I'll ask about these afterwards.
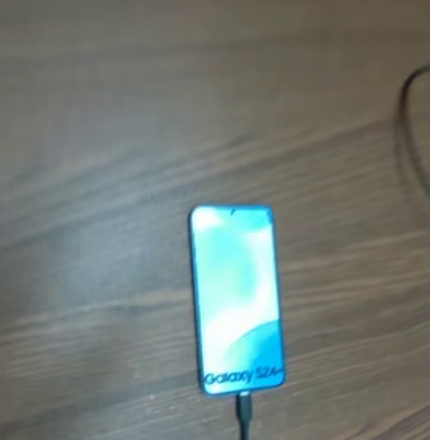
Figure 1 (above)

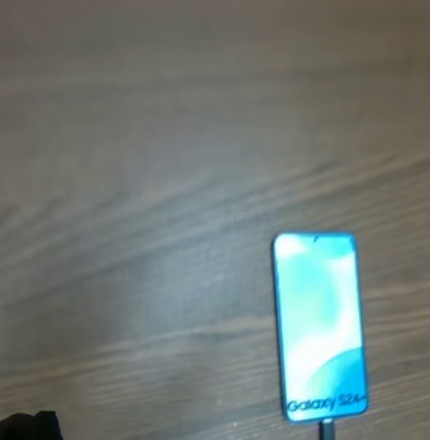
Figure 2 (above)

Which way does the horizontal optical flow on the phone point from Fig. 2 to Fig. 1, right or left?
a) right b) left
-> b) left
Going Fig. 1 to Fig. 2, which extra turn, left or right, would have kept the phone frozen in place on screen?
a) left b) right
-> b) right
